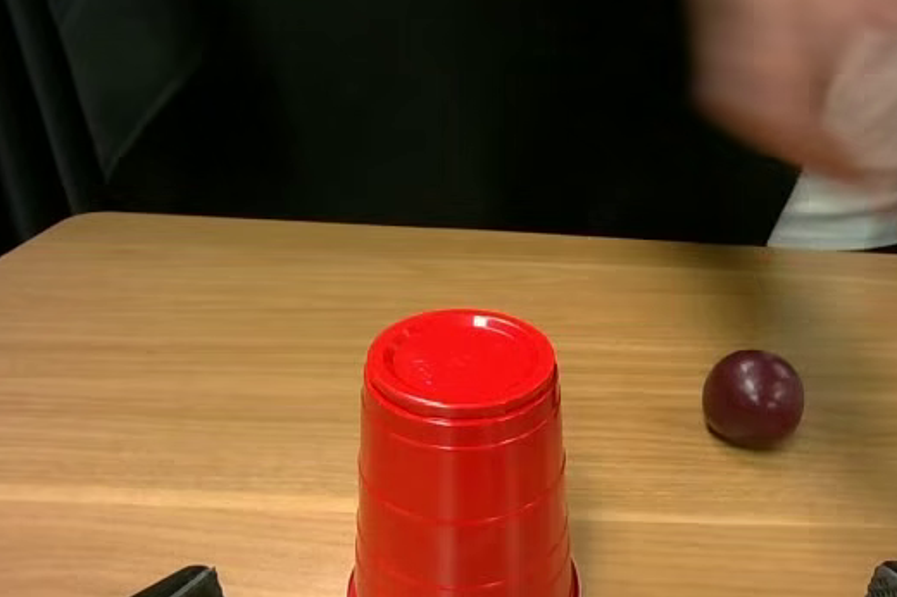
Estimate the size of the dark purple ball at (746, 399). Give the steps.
Real size ≈ 5.2 cm
Edges: (702, 399), (802, 399)
Size in the image = 802 − 702 = 100 px
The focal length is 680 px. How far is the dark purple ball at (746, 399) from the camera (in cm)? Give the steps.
Distance from the camera = focal length × real size ÷ size in the image = 680 × 5.2 ÷ 100 = 35.4 cm
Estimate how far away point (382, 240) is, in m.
0.58
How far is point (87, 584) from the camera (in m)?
0.27
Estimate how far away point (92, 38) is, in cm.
58.1
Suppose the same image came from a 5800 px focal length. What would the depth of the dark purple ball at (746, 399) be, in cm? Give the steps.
Distance from the camera = focal length × real size ÷ size in the image = 5800 × 5.2 ÷ 100 = 301.6 cm
